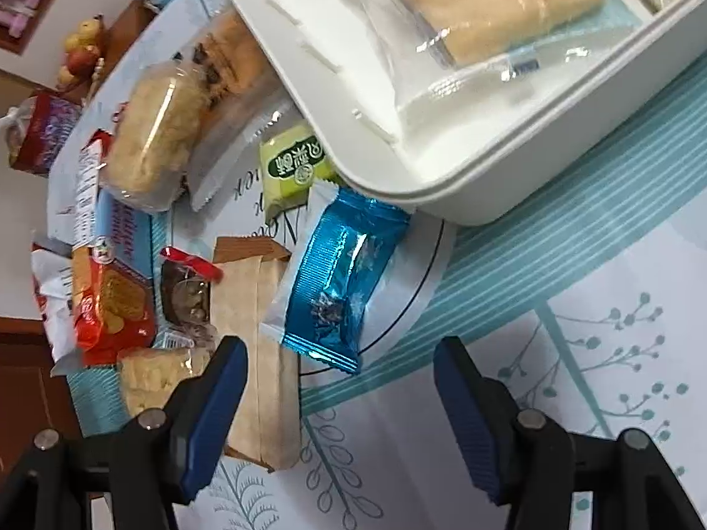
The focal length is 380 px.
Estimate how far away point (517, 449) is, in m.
0.06
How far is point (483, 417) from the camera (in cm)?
7.2
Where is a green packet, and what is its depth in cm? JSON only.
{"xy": [292, 157], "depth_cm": 18.9}
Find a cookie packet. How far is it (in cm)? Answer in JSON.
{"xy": [111, 251], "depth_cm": 22.1}
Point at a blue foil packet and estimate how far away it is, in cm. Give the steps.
Position in the image: (355, 237)
Opposite edges: (300, 264), (373, 289)
Size in the image = √((373 − 300)² + (289 − 264)²) = 77 px
Real size ≈ 3.5 cm
Distance = focal length × real size / size in the image = 380 × 3.5 / 77 = 17.3 cm
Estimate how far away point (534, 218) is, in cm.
14.3
